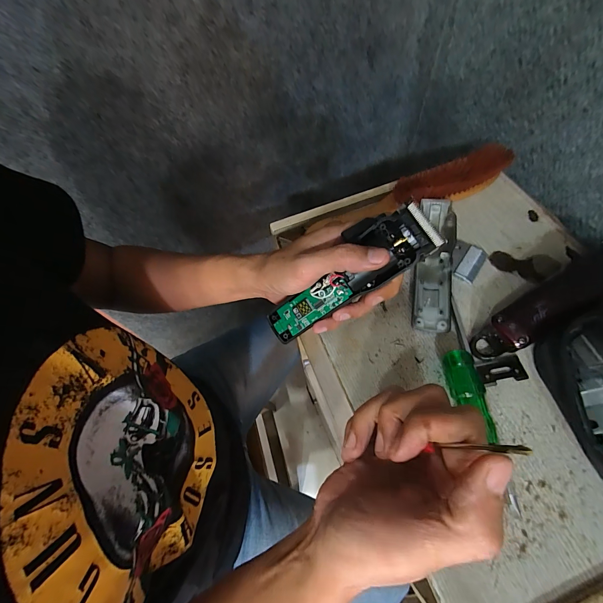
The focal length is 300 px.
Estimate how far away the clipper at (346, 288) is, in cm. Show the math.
Endpoints: (268, 317), (427, 218)
Physical size: about 16.5 cm
Apparent size = sqrt((427 - 268)^2 + (317 - 218)^2) = 187 px
Distance = focal length * physical size / apparent size = 300 * 16.5 / 187 = 26.5 cm
